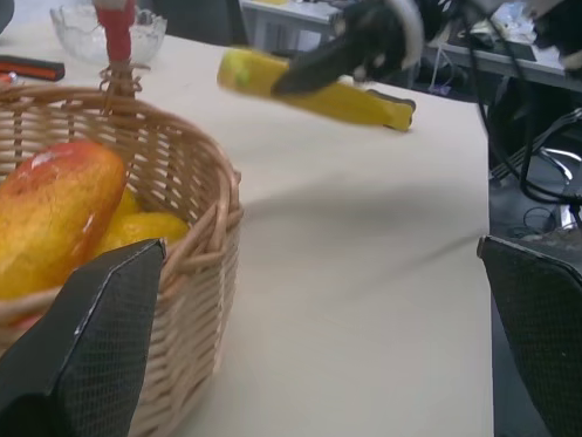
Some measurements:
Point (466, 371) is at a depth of 27.8cm.
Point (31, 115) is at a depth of 26.5cm.
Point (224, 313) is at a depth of 22.2cm.
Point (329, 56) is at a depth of 33.1cm.
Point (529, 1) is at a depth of 35.8cm.
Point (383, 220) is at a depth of 40.3cm.
